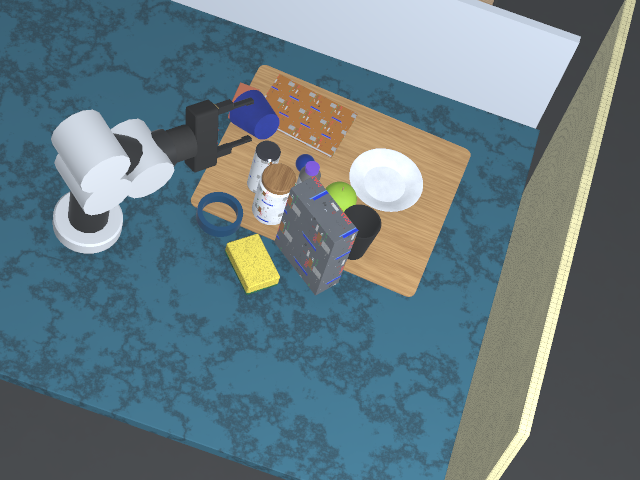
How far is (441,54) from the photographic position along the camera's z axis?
151.37 inches

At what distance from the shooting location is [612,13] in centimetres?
525.2

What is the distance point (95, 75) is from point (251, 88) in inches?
13.58

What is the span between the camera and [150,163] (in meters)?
3.25

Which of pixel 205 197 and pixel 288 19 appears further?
pixel 288 19

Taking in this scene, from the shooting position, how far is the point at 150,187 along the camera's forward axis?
3319mm

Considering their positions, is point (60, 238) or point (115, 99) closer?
point (60, 238)

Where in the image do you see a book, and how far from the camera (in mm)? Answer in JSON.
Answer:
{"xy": [309, 116], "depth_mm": 3644}

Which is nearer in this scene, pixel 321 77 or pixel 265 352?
pixel 265 352

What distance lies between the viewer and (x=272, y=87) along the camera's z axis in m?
3.67

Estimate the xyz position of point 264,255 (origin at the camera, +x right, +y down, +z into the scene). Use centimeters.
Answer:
(-11.5, 3.2, 341.2)

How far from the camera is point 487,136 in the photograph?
3.72m

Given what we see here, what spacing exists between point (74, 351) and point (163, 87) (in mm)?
683

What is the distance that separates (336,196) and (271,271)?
224 mm

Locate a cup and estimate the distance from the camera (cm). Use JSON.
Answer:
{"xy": [365, 226], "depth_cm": 347.1}

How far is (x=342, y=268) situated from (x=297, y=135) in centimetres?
37.6

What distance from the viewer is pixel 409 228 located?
139.75 inches

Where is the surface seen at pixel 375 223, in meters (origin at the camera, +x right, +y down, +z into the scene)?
(0.116, -0.034, 3.437)

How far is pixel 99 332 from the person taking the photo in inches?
129.48
